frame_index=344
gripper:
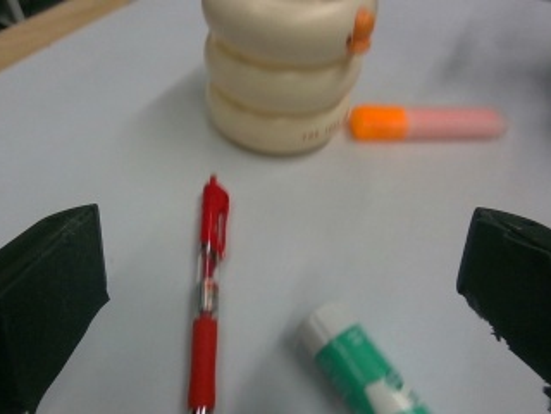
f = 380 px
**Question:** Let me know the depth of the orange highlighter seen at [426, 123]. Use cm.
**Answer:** About 27.9 cm from the camera.

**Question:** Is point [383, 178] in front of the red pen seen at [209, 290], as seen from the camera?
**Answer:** no

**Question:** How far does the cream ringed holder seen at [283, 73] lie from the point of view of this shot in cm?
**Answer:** Maybe 21.1 cm.

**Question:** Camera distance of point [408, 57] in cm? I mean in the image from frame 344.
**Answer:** About 36.7 cm.

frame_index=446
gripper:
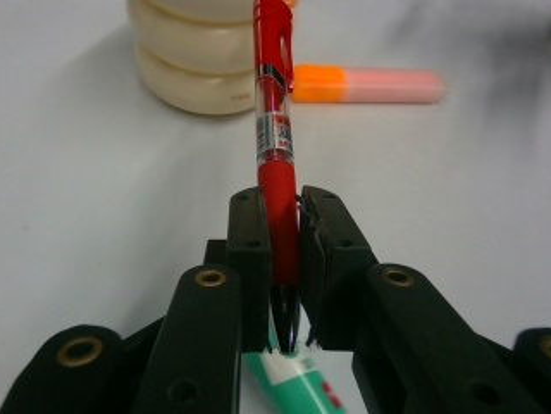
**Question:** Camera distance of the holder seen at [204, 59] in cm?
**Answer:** Depth: 20.3 cm.

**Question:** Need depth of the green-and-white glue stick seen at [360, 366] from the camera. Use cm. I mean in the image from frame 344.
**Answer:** Close to 15.2 cm.

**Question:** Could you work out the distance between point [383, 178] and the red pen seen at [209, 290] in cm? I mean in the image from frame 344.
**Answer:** Estimated: 14.2 cm.

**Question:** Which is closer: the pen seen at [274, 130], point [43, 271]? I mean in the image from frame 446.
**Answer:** The pen seen at [274, 130], I think.

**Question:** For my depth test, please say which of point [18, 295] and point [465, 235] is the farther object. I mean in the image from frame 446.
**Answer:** Point [465, 235] is the farther one.

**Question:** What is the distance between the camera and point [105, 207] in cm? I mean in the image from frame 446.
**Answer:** Roughly 19.7 cm from the viewpoint.

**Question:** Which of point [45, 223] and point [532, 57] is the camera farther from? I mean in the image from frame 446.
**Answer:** I'd go with point [532, 57].

